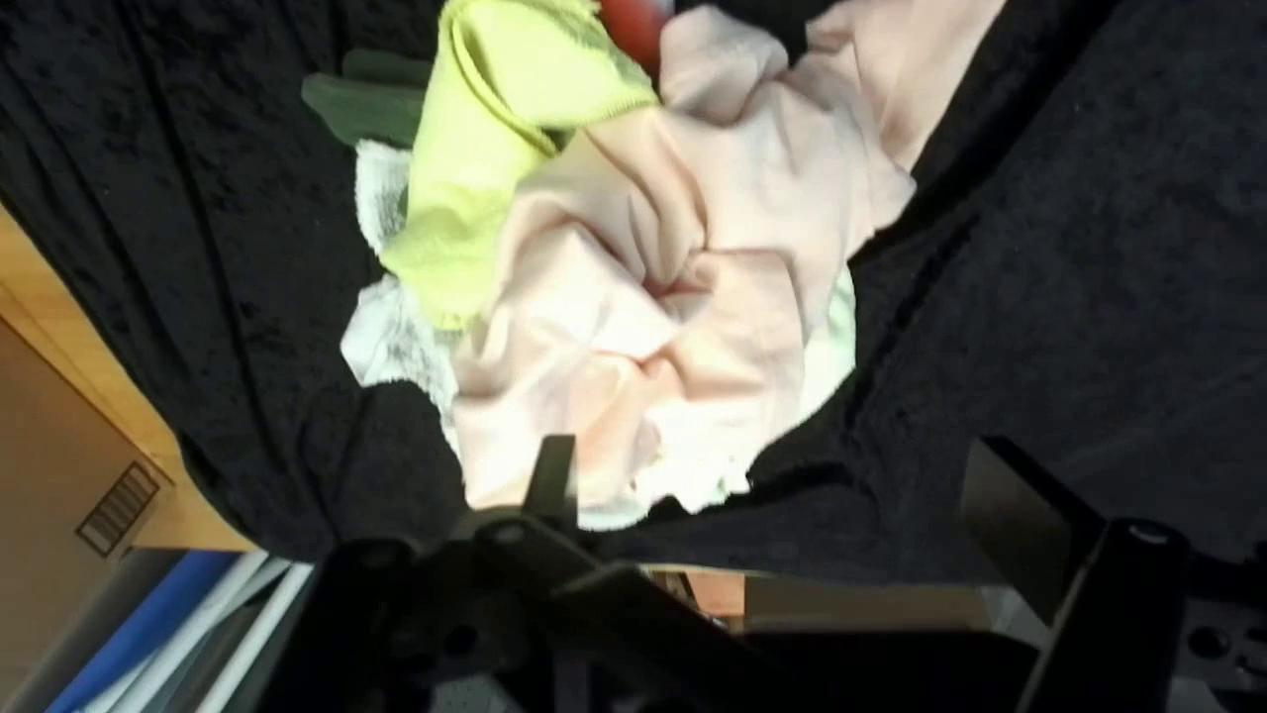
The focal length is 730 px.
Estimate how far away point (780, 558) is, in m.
0.609
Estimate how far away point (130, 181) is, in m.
0.450
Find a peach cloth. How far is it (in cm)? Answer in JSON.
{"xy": [688, 226], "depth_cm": 30.1}
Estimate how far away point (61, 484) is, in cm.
57.9
